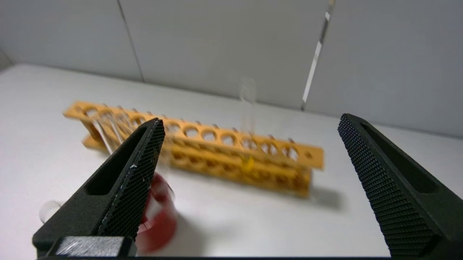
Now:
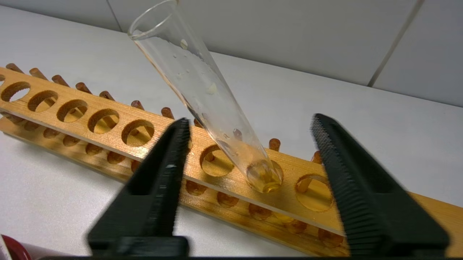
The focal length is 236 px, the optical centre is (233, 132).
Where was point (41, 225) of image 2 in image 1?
hidden
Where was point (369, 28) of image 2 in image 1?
[294, 80]
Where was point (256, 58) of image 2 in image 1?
[236, 97]
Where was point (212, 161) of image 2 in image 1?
[218, 151]
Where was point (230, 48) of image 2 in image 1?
[219, 91]
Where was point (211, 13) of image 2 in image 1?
[208, 72]
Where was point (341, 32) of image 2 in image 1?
[282, 82]
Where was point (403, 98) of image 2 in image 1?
[320, 115]
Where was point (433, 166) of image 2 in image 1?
[333, 148]
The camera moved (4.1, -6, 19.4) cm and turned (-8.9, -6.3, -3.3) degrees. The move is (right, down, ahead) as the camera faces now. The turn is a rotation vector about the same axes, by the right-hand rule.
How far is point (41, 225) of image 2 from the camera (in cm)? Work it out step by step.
Same point in image 1: hidden, so can't triangulate
Depth by eye ≈ 21.2 cm
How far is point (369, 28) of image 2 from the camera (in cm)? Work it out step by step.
Same point in image 1: (294, 80)
Lens distortion: small
With the camera's turn undone = (294, 80) rotated by (8.9, 6.3, 3.3) degrees = (331, 42)
Shift in x = 331 - 369 = -38 px
Pixels from centre = 331 - 233 = 98 px
Depth = (focal length * move right - pixels from centre * move ahead) / shift = (236 * 4.1 - 98 * 19.4) / (-38) = (967.6 - 1901.2) / (-38) = -933.6 / (-38) = 24.6 cm
